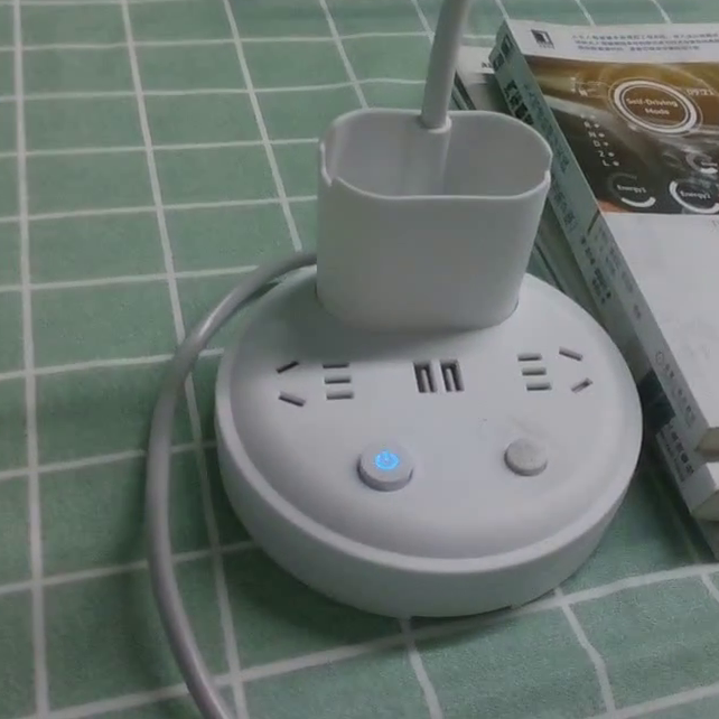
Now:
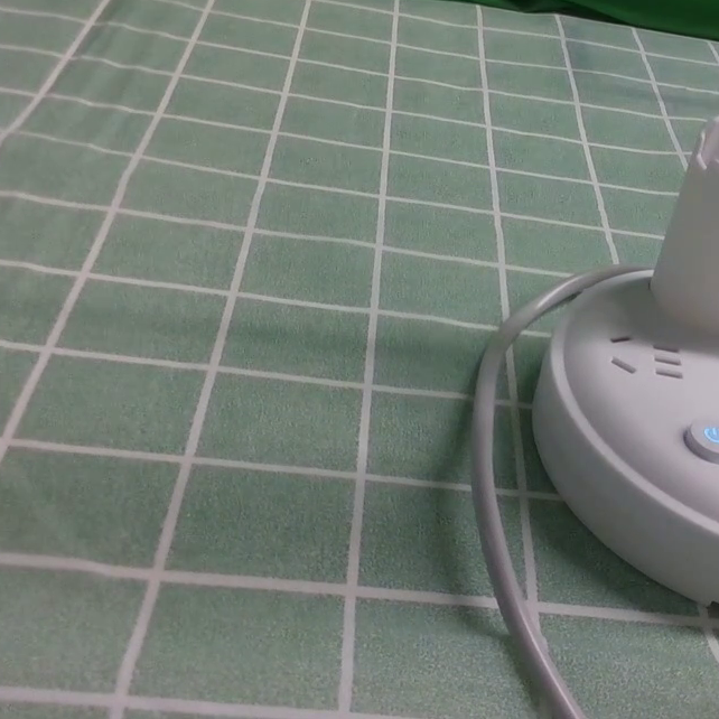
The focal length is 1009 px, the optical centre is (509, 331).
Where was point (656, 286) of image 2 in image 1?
[322, 293]
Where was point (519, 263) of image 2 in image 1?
[189, 267]
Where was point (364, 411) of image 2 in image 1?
[32, 502]
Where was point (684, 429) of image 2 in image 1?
[356, 460]
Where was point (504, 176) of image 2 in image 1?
[163, 156]
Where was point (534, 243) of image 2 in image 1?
[205, 237]
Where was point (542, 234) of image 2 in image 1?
[211, 224]
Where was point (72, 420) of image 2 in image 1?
out of view
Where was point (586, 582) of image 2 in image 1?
[288, 633]
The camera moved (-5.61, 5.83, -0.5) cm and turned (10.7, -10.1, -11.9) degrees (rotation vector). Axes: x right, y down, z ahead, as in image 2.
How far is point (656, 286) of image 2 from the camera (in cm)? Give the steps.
In image 1: (322, 293)
Lens distortion: small
Without the rotation = (322, 293) rotated by (-10.7, 10.1, 11.9) degrees = (493, 462)
Shift in y = 462 - 286 = 176 px
Pixels from centre = 462 - 331 = 131 px
Depth = (focal length * move down - pixels from centre * move ahead) / shift = (1009 * 5.83 - 131 * (-0.5)) / 176 = (5882.47 - (-65.5)) / 176 = 5947.97 / 176 = 33.8 cm
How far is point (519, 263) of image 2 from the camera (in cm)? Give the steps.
In image 1: (189, 267)
Lens distortion: small
Without the rotation = (189, 267) rotated by (-10.7, 10.1, 11.9) degrees = (375, 410)
Shift in y = 410 - 263 = 147 px
Pixels from centre = 410 - 331 = 79 px
Depth = (focal length * move down - pixels from centre * move ahead) / shift = (1009 * 5.83 - 79 * (-0.5)) / 147 = (5882.47 - (-39.5)) / 147 = 5921.97 / 147 = 40.3 cm
